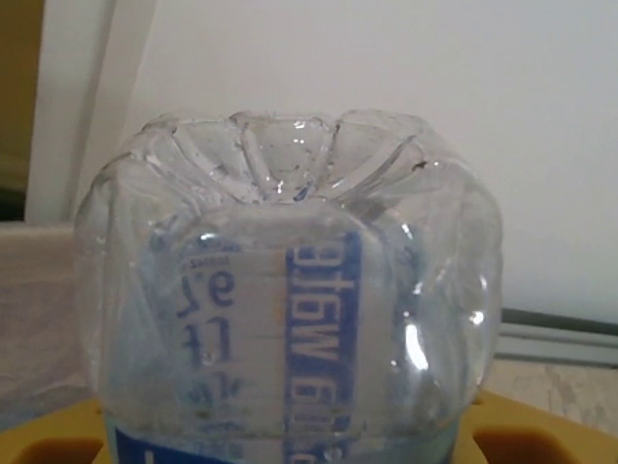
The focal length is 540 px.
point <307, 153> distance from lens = 4.3 inches
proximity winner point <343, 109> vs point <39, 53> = Point <39, 53>
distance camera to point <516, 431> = 2.9 inches
